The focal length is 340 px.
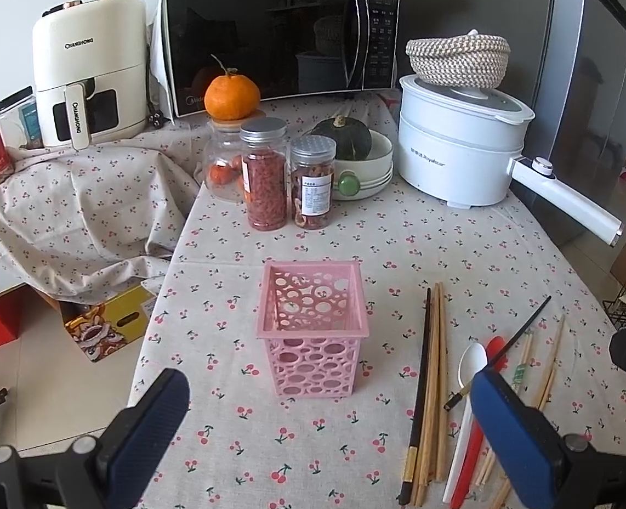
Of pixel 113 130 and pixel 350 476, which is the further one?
pixel 113 130

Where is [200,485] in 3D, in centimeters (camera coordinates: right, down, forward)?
(-9.5, 18.5, 21.6)

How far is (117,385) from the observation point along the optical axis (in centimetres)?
59.7

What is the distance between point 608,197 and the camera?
940 millimetres

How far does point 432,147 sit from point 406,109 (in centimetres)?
8.2

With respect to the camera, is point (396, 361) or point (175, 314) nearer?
point (396, 361)

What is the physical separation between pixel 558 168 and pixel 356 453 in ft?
2.314

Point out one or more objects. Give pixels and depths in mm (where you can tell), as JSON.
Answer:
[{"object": "red spoon", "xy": [494, 346], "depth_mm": 308}, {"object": "air fryer", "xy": [89, 69], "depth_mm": 425}, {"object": "white electric pot", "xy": [459, 146], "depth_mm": 450}, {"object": "white spoon", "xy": [470, 371]}, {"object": "pink perforated basket", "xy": [312, 333], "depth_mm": 220}, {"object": "bowl", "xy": [378, 160], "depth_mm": 480}]

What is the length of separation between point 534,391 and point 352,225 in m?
0.325

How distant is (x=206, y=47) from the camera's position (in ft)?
1.534

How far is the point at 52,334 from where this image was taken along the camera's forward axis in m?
0.681

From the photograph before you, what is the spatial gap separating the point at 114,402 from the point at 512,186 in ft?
3.208

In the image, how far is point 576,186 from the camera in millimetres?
689

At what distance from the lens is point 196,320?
35.0 centimetres

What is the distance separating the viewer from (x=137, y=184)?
1.789 feet

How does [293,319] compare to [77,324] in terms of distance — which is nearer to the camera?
[293,319]

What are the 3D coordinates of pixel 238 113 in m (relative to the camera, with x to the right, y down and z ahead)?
(-0.109, -0.207, 0.456)

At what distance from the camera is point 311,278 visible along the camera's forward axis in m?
0.283
